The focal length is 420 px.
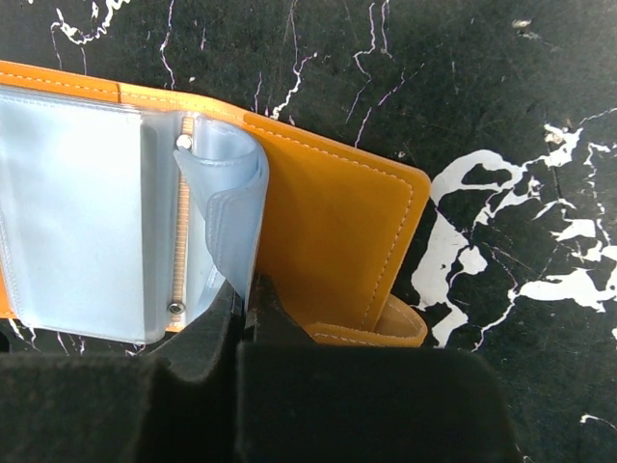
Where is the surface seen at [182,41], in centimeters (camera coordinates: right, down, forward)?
(-3.9, -5.9, 12.7)

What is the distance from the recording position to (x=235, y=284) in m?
0.129

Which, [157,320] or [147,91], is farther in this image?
[157,320]

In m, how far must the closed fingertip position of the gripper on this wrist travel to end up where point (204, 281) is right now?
0.020

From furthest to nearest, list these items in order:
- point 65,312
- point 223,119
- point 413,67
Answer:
point 65,312 → point 223,119 → point 413,67

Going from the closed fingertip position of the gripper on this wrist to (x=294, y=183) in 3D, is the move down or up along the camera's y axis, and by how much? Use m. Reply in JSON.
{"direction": "up", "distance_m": 0.033}

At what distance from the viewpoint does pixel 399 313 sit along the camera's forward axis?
13.2 centimetres

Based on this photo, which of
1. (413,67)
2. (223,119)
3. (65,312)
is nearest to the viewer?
(413,67)

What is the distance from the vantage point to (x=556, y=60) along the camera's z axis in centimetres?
9.6

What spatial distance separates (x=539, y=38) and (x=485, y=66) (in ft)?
0.037

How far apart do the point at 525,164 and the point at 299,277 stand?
0.229 ft

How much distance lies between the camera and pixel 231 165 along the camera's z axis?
0.399 ft

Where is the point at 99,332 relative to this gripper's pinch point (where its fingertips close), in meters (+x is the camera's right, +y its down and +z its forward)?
(-0.061, 0.021, 0.010)

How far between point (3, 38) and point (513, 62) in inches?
7.15

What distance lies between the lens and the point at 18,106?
0.119 meters

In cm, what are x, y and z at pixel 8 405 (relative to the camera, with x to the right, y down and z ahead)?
(-2.2, 1.3, 2.8)

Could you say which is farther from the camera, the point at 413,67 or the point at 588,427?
the point at 588,427

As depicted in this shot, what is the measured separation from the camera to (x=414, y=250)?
12.7 centimetres

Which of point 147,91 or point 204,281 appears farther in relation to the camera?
point 204,281

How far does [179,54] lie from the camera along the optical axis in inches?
5.09

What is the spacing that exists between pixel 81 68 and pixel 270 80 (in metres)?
0.078

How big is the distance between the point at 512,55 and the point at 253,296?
0.087 metres

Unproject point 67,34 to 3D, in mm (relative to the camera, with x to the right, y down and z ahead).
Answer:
(-87, -71, 143)

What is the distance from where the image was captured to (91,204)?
0.133m

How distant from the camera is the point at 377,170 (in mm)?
115

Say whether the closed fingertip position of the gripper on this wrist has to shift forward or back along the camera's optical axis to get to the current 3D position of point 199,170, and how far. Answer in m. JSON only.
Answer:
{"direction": "back", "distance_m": 0.020}
